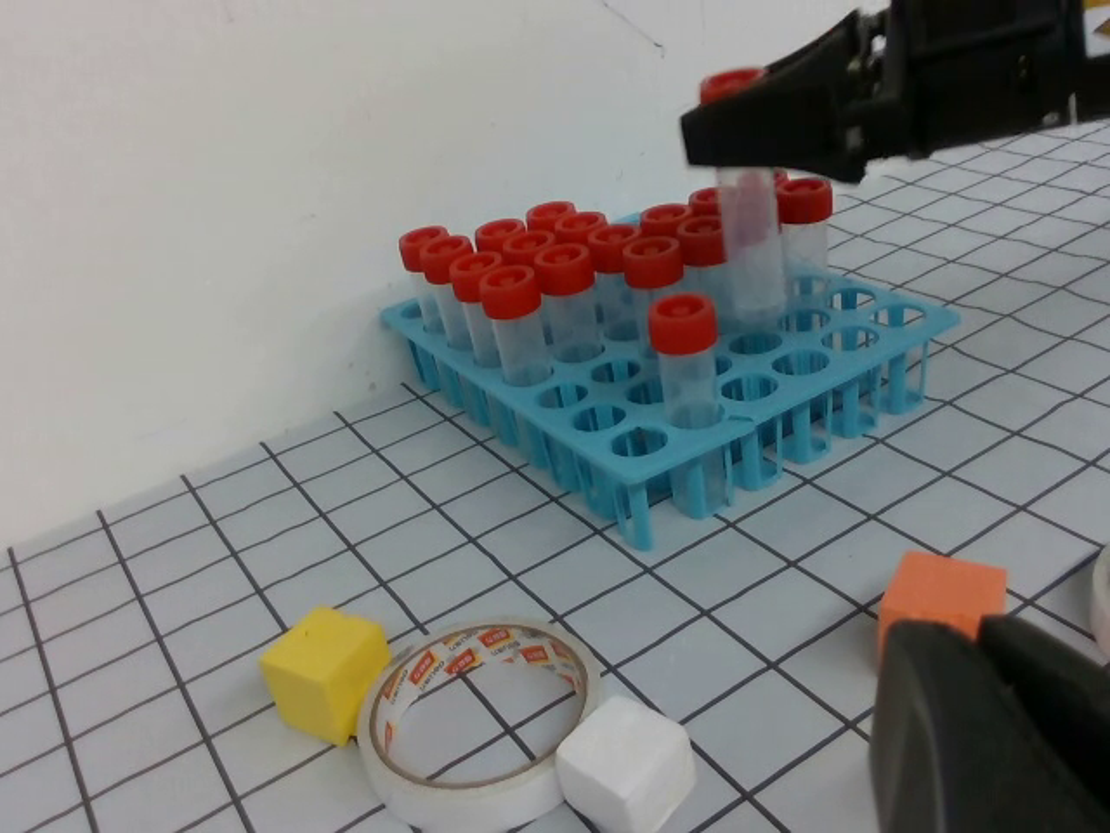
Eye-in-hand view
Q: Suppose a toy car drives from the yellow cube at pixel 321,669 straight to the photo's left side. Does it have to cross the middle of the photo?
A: No.
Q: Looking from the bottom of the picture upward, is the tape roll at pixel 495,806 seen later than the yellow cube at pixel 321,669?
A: No.
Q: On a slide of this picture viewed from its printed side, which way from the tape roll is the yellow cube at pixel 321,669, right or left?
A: Left.
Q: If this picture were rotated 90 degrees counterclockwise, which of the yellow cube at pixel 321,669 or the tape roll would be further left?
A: The yellow cube.
